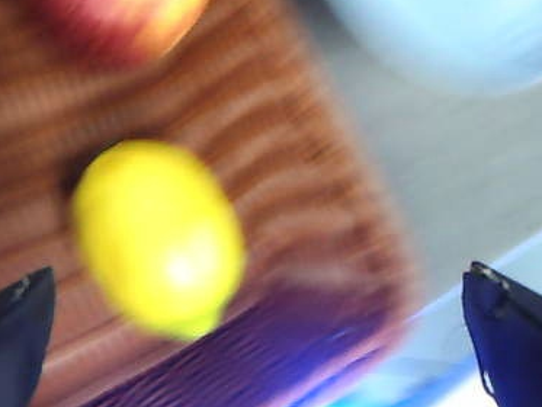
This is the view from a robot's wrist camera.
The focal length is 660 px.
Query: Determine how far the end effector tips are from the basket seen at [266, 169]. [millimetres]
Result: I'd put it at 176 millimetres.
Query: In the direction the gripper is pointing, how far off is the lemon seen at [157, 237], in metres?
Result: 0.09 metres in the pointing direction.
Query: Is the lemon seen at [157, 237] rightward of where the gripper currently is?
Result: No
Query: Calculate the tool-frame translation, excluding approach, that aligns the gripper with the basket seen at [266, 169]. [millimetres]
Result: Move 2 millimetres to the right and 43 millimetres down.
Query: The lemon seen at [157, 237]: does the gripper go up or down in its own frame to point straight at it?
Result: For pointing at the lemon seen at [157, 237], the required vertical shift in the gripper's own frame is down.
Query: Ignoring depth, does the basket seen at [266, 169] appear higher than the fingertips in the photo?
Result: Yes.
